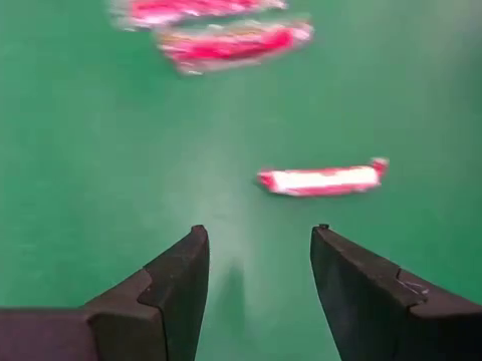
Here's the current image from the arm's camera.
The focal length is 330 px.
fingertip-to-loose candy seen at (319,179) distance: 87 mm
